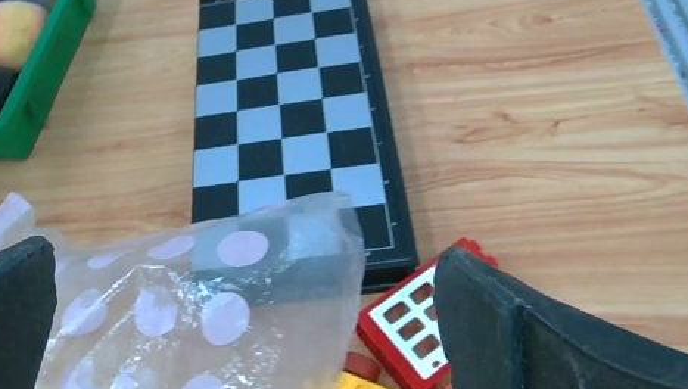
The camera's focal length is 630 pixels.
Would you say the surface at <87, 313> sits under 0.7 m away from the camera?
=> Yes.
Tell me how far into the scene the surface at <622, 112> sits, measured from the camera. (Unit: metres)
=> About 0.533 m.
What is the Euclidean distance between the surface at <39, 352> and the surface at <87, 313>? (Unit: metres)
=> About 0.197 m.
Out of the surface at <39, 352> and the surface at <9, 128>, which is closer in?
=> The surface at <39, 352>.
